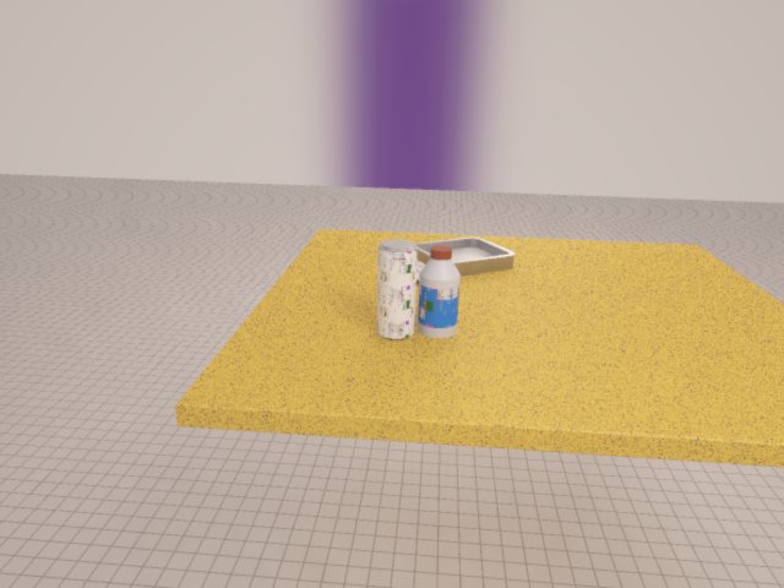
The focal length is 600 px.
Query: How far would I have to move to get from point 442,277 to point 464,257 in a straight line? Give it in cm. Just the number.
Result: 38.3
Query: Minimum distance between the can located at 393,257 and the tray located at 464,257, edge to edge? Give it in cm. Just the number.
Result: 25.0
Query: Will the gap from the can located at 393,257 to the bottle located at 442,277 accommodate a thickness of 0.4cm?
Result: Yes.
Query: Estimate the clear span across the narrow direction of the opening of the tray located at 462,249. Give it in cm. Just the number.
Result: 12.8
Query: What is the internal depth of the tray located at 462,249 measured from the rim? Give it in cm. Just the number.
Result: 1.9
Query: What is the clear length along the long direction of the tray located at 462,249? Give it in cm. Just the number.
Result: 14.8
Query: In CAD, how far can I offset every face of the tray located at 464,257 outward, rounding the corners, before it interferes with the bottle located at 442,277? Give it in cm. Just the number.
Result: 21.5
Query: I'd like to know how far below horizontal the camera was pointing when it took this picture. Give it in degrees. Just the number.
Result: 20
